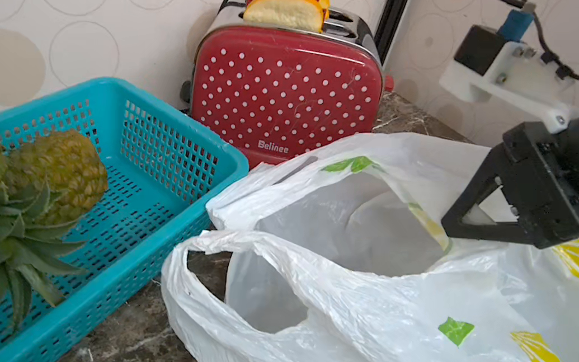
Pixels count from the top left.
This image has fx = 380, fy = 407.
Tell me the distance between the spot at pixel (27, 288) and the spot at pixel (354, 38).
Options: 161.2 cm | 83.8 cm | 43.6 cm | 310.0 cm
43.6 cm
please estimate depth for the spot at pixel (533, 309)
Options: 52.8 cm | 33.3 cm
33.3 cm
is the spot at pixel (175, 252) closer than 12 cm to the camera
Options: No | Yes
No
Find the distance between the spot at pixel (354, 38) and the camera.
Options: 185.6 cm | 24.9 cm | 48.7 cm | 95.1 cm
48.7 cm
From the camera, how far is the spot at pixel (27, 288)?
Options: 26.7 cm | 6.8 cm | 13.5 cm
26.7 cm
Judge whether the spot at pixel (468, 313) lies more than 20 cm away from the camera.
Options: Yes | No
Yes
